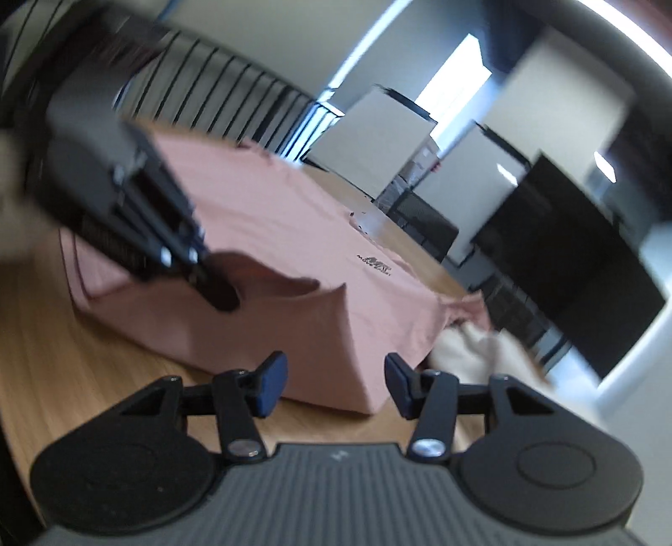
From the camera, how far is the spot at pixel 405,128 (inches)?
87.1 inches from the camera.
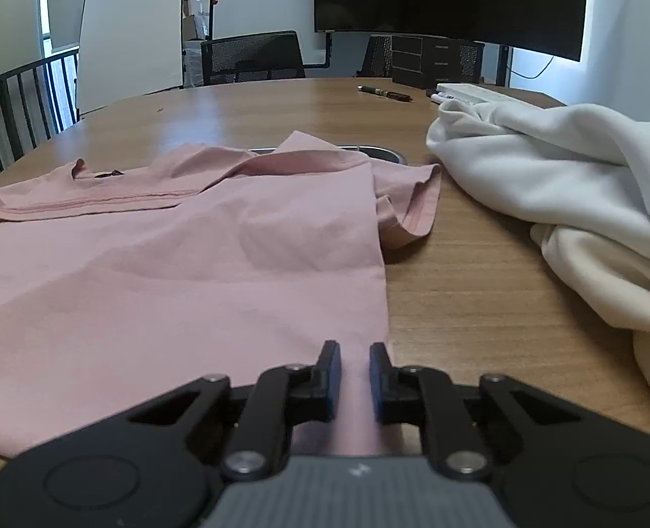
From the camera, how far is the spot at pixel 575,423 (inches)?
2.2 inches from the camera.
